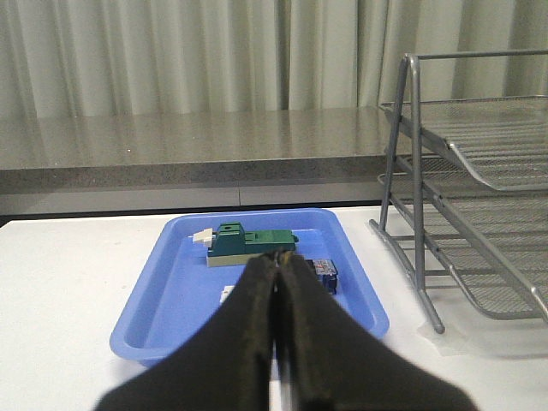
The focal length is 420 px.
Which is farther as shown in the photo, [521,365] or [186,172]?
[186,172]

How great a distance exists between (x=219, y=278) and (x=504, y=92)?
3.756ft

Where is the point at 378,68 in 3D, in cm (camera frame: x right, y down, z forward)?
(30.8, -35.3, 125.7)

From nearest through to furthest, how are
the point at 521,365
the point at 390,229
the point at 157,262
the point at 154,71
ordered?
the point at 521,365 → the point at 157,262 → the point at 390,229 → the point at 154,71

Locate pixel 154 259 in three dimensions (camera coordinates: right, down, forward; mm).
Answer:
(-152, 93, 533)

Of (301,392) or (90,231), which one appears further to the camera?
(90,231)

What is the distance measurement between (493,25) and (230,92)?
785mm

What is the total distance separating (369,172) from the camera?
74.7 centimetres

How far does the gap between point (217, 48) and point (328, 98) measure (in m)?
0.359

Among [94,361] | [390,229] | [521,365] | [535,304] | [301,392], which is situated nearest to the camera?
[301,392]

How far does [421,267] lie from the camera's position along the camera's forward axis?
46.5 centimetres

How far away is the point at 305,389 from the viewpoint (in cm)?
6.0

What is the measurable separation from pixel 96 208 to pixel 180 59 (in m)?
0.619

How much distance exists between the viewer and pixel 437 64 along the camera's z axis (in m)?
1.259

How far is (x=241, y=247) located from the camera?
56.1cm

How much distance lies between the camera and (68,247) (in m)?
0.648

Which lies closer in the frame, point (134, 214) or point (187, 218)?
point (187, 218)

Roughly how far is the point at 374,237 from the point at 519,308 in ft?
0.752

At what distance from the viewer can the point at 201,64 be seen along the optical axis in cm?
127.7

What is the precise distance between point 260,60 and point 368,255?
0.839 m

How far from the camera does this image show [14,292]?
53.2cm

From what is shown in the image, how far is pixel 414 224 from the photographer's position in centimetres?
46.5

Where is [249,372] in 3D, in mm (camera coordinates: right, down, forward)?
(-4, 28, 65)
